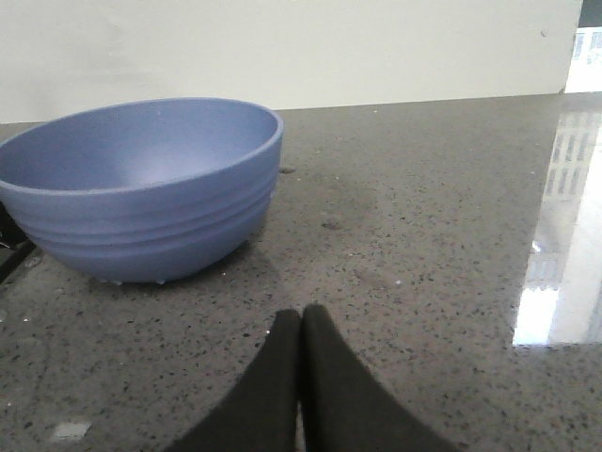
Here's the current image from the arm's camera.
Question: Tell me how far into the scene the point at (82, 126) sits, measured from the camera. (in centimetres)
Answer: 29.1

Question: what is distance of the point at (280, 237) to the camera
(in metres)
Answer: 0.289

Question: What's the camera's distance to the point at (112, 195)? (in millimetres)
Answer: 183

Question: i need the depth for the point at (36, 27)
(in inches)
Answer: 20.1

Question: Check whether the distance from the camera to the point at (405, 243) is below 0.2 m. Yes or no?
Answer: No.

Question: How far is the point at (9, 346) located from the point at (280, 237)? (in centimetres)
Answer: 15.0

